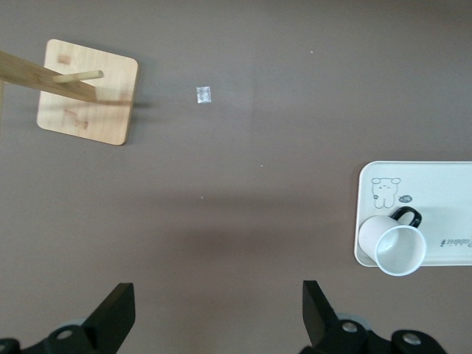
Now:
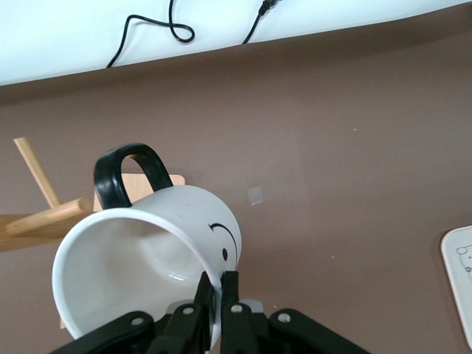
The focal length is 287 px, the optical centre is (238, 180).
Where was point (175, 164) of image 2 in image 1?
[131, 48]
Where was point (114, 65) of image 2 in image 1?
out of view
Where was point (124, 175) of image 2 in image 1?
[78, 46]
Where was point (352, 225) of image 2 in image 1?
[286, 140]
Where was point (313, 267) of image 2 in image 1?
[243, 170]
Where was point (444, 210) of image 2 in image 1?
[369, 144]
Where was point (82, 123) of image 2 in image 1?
out of view
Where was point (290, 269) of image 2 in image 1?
[221, 168]
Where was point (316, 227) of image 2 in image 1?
[253, 135]
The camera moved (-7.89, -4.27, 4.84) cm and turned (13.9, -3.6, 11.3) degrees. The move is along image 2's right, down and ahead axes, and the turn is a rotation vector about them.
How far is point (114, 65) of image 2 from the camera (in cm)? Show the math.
In image 1: out of view, so can't triangulate
Depth ≈ 54.7 cm
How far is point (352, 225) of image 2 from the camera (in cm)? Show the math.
In image 1: (286, 140)
Lens distortion: small
Corrected for the turn = (286, 140) rotated by (-13.9, 3.6, -11.3) degrees = (302, 199)
Shift in x = 302 - 352 = -50 px
Pixels from centre = 302 - 238 = 64 px
Depth = (focal length × move right - pixels from centre × move ahead) / shift = (287 × (-7.89) - 64 × 4.84) / (-50) = (-2264.43 - 309.76) / (-50) = -2574.19 / (-50) = 51.5 cm
